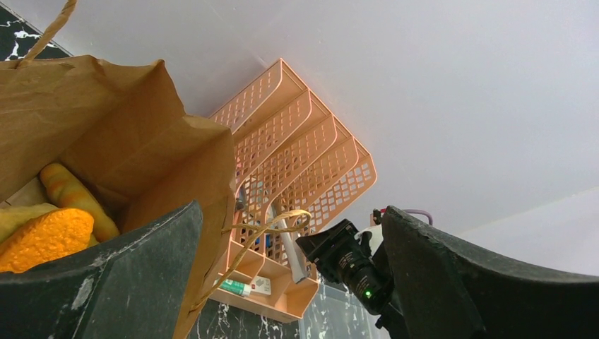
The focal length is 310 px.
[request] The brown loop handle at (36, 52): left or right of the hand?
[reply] Pretty sure it's left.
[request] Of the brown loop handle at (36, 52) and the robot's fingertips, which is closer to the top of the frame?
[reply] The brown loop handle at (36, 52) is nearer the top of the frame than the robot's fingertips.
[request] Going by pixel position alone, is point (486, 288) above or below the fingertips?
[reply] Point (486, 288) appears below the fingertips in the picture.
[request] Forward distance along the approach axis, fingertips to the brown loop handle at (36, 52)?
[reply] Approximately 9.2 cm.
